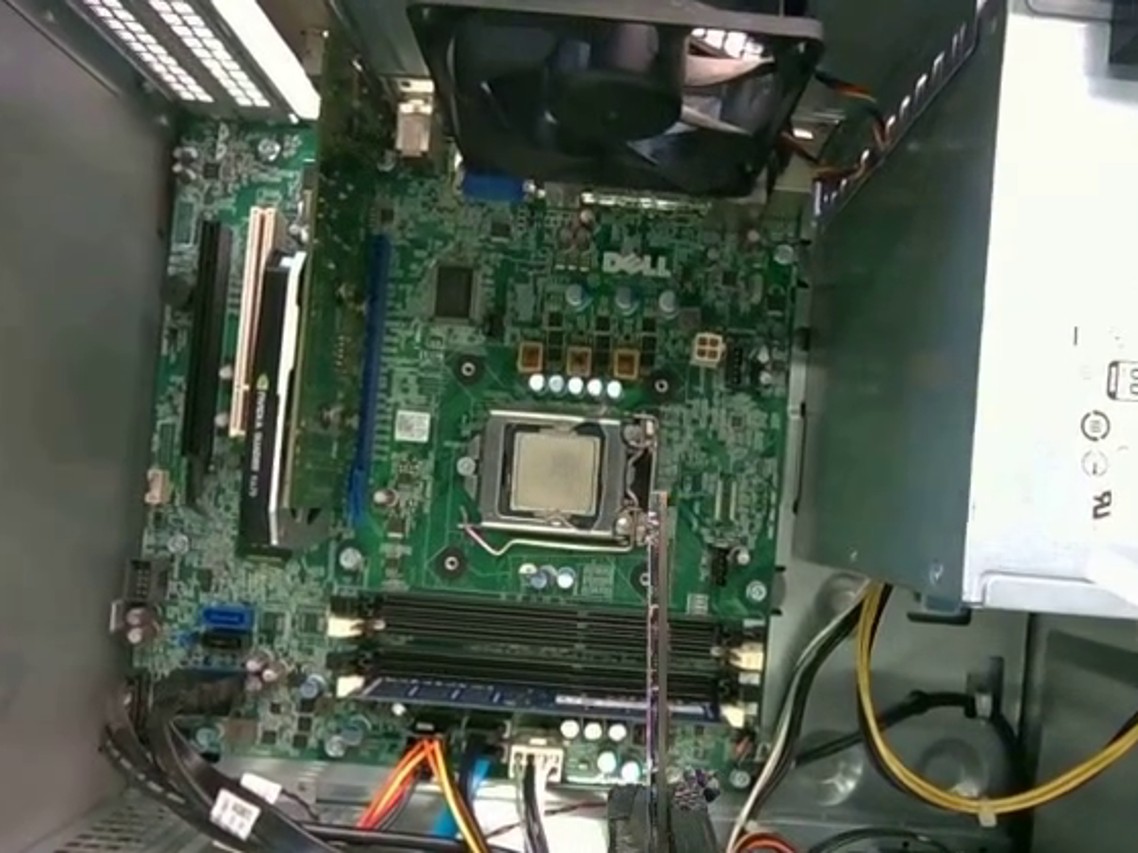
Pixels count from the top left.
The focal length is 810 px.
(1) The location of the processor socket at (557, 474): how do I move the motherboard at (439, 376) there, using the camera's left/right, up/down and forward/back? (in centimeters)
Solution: 4.6 to the right, 3.8 down and 0.5 back
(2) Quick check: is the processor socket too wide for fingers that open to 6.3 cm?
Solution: No
